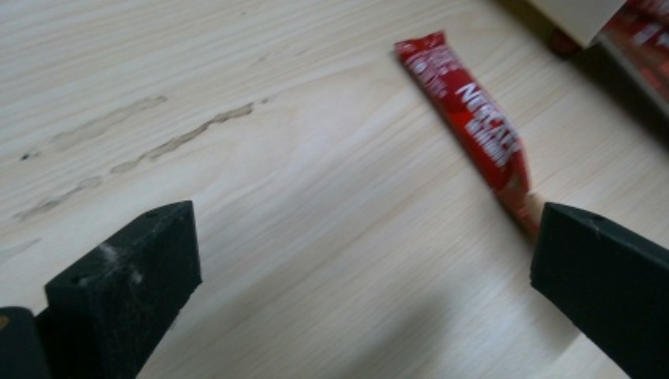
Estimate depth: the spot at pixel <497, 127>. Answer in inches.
5.5 in.
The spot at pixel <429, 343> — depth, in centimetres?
11.5 cm.
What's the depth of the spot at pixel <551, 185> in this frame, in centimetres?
14.7 cm.
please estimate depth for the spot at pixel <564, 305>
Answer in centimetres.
7.9 cm.
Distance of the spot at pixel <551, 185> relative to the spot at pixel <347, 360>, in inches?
4.4 in.
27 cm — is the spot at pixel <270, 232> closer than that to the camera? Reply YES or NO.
YES.
